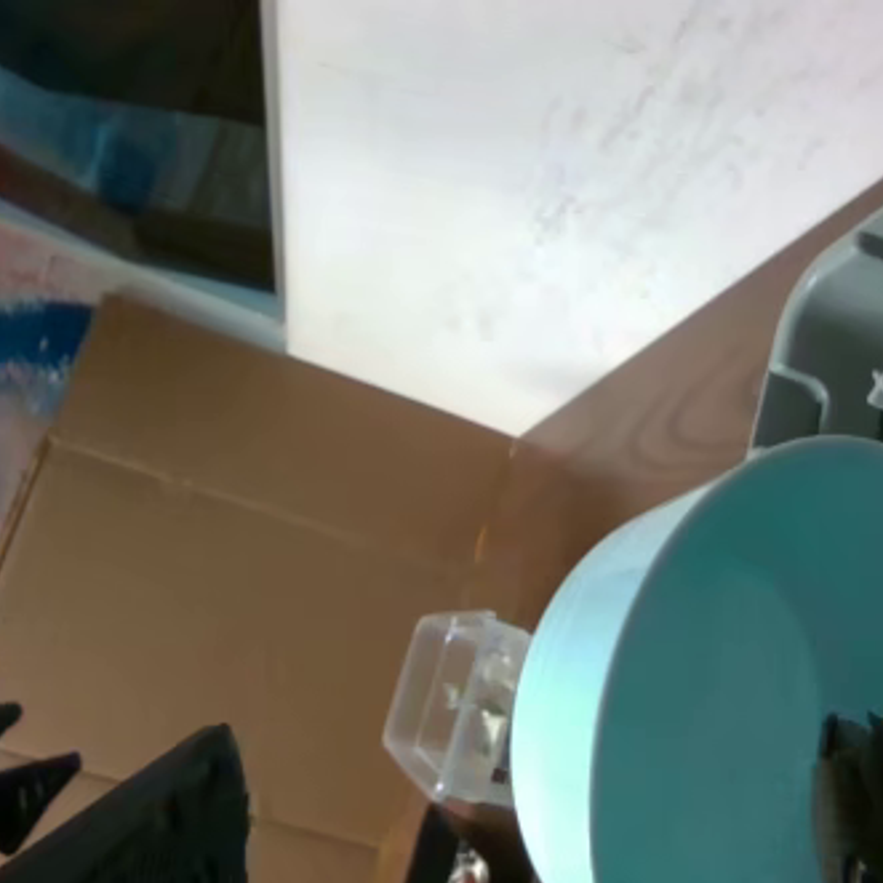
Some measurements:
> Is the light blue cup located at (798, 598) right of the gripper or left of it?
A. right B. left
A.
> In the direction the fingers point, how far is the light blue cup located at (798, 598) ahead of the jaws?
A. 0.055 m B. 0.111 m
A.
